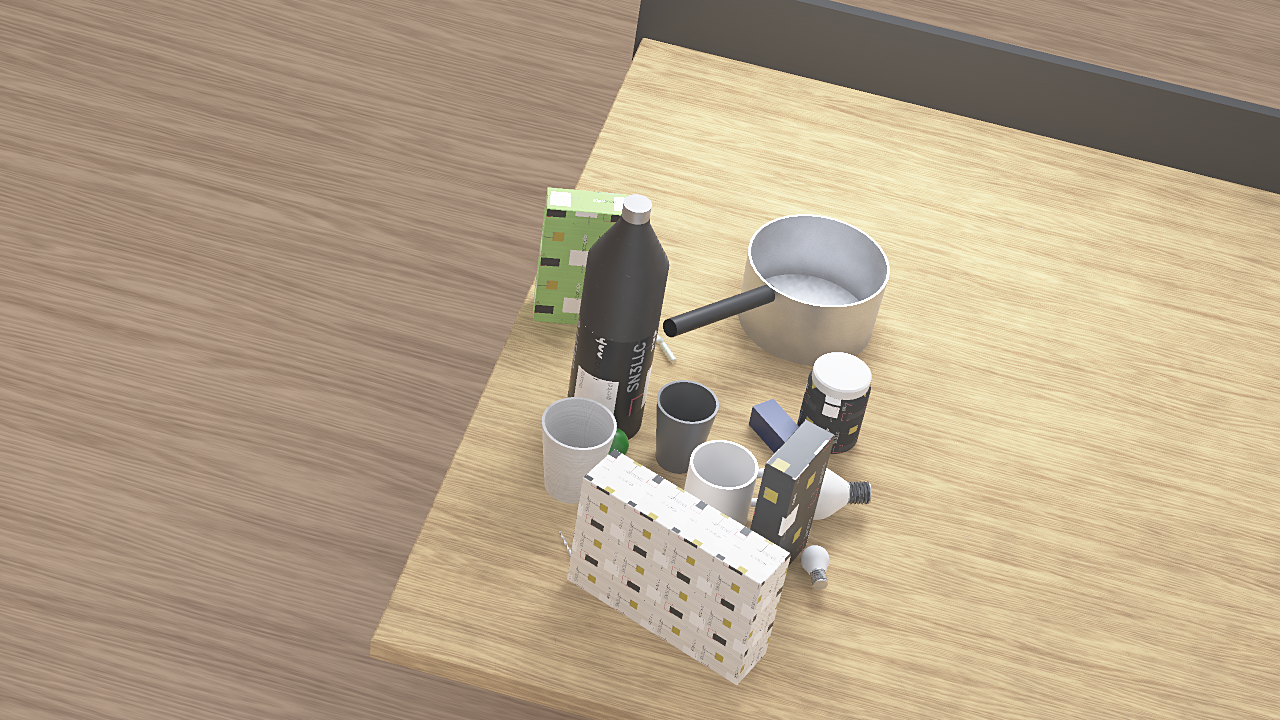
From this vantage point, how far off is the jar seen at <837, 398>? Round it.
240 cm
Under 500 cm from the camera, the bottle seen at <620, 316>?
yes
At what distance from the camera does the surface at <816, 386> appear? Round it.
241 cm
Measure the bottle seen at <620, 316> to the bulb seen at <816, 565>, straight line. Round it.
34 cm
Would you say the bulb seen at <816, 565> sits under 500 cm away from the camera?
yes
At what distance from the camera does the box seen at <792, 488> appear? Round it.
219 cm
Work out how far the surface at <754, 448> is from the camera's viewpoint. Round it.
245 cm
